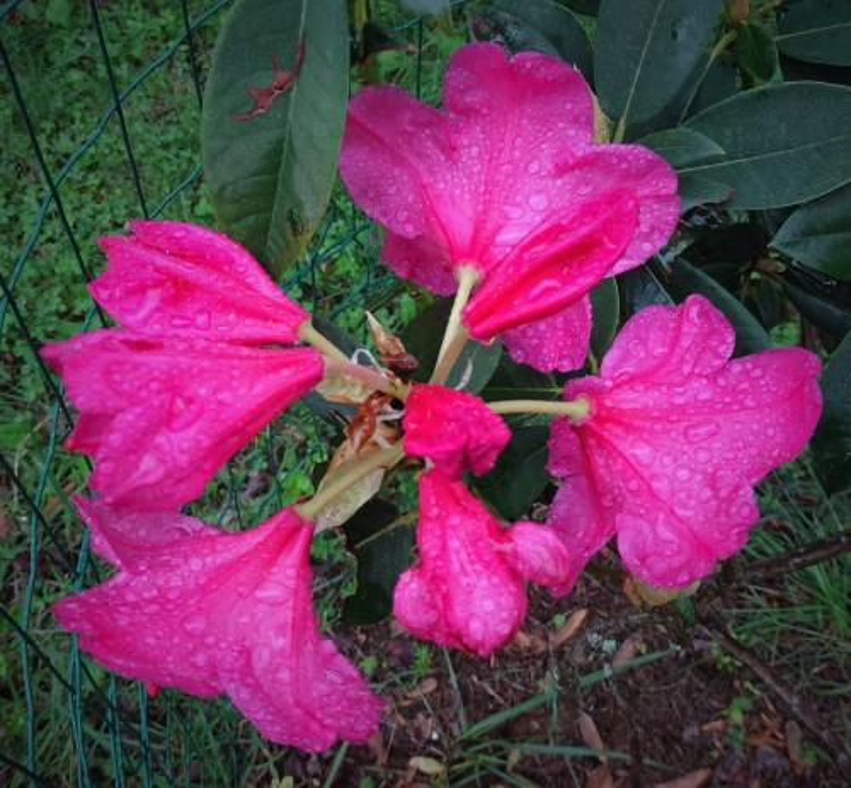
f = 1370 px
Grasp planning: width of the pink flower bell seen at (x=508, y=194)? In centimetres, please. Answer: About 5.9 cm
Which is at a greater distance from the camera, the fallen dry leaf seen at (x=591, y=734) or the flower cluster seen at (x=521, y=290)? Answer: The fallen dry leaf
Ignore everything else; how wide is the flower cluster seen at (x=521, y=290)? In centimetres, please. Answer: About 12.8 cm
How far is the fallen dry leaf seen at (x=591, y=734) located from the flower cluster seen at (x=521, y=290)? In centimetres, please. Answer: About 35.3 cm
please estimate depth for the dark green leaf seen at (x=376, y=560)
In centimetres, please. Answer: About 33.3 cm
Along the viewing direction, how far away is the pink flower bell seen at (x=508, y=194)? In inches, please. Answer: About 10.1 in
